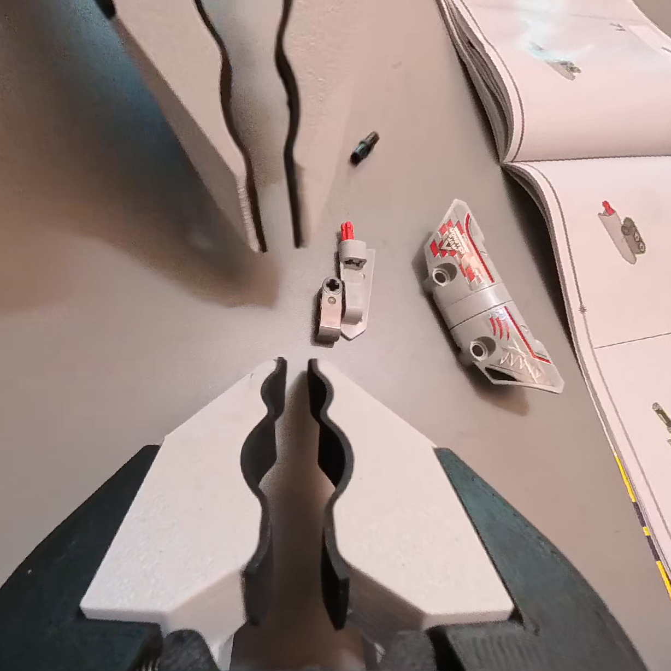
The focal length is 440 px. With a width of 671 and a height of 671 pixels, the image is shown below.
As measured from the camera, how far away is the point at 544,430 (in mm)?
175

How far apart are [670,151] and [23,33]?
303mm

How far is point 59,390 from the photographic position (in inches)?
5.14

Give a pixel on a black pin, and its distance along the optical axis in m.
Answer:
(365,147), 0.201 m

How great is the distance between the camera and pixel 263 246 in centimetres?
14.5

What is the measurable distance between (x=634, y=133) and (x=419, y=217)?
0.127m

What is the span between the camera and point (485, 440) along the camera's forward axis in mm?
166

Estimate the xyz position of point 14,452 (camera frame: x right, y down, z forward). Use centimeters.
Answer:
(-9.6, 3.5, 12.0)

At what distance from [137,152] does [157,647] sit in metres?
0.173

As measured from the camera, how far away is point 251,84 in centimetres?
20.5

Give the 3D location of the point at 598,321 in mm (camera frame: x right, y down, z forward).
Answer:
(110, -3, 201)

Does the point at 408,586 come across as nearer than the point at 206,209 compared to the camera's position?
Yes

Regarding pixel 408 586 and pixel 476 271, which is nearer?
pixel 408 586

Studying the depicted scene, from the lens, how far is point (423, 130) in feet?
0.732

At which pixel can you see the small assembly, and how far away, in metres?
(346, 295), 0.168 metres

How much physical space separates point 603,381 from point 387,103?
0.155m

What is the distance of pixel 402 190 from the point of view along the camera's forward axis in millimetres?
205

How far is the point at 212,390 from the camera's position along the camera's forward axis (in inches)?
5.69
